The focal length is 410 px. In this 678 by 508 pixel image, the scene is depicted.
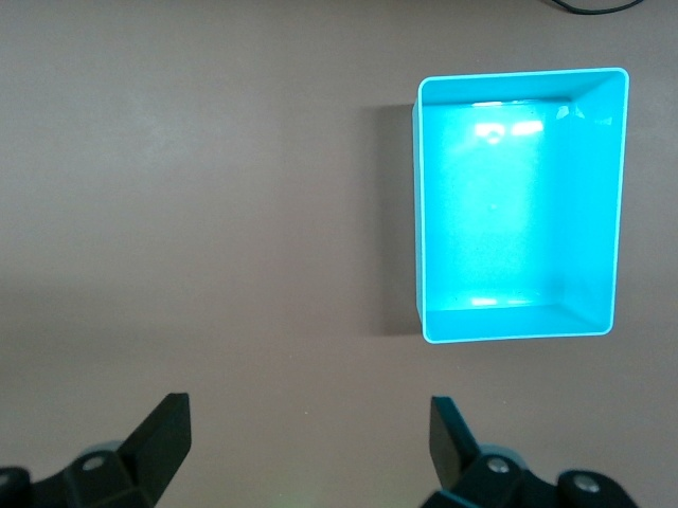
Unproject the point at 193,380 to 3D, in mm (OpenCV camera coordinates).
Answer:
(-232, 196, 639)

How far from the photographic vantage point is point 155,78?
56.4 centimetres

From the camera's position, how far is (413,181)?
588mm

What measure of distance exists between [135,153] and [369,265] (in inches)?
14.66

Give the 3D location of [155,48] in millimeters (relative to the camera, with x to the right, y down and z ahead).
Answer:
(-256, -285, 557)

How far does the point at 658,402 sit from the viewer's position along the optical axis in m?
0.643

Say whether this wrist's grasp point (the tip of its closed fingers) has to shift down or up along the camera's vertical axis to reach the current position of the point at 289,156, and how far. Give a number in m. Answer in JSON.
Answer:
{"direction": "up", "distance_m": 0.201}

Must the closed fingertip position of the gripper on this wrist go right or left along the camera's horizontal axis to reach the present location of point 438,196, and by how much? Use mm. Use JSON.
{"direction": "right", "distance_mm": 150}

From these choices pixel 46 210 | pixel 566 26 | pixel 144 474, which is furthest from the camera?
pixel 46 210

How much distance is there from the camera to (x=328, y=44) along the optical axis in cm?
55.7

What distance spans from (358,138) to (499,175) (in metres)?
0.208

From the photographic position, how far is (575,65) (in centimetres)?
56.0

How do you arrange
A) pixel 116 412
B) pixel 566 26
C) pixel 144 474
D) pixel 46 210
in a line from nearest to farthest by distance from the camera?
pixel 144 474 < pixel 566 26 < pixel 46 210 < pixel 116 412

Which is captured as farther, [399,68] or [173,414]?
[399,68]

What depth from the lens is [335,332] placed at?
625 millimetres

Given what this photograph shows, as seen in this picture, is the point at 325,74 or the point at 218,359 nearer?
the point at 325,74

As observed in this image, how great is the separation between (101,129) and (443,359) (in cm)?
60.5

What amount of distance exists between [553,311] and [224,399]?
51.8cm

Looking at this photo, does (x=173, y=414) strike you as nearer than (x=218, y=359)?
Yes

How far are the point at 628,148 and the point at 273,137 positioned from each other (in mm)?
505

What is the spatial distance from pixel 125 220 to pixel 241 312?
21.6 centimetres

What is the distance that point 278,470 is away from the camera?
0.666 m

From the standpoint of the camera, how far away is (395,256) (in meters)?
0.605

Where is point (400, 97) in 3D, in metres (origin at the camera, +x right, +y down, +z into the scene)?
(0.082, -0.219, 0.568)

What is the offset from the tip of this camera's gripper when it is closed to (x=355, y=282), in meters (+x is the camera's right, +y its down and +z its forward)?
(0.031, -0.020, 0.448)

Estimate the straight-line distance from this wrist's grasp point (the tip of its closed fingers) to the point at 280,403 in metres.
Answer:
0.519

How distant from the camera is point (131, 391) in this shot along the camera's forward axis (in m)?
0.643
